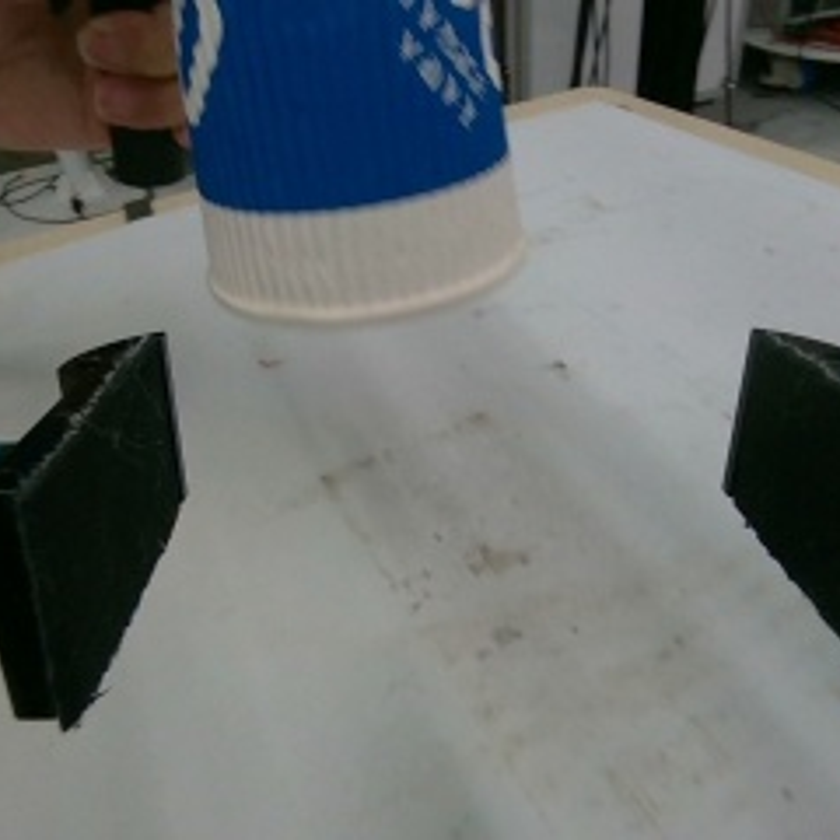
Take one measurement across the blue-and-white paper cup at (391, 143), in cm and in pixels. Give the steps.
Actual span: about 6.0 cm
Opposite edges: (199, 170), (500, 128)
Span in the image = sqrt((500 - 199)^2 + (170 - 128)^2) = 304 px
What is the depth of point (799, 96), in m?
2.533
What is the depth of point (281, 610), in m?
0.251
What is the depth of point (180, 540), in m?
0.281
